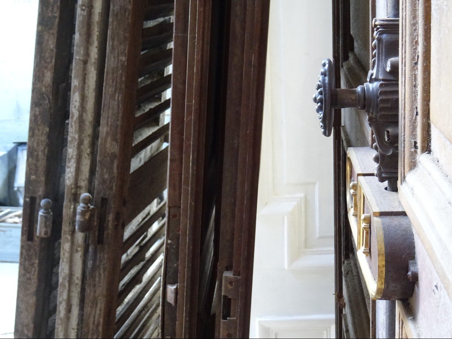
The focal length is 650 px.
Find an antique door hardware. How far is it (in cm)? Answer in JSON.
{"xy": [371, 99], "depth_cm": 52.2}
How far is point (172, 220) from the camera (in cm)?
90.0
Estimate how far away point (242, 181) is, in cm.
85.0
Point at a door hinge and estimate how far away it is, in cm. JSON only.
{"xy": [85, 214], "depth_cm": 96.0}
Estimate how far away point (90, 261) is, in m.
1.012
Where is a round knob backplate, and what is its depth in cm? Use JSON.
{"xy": [326, 96], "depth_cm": 52.8}
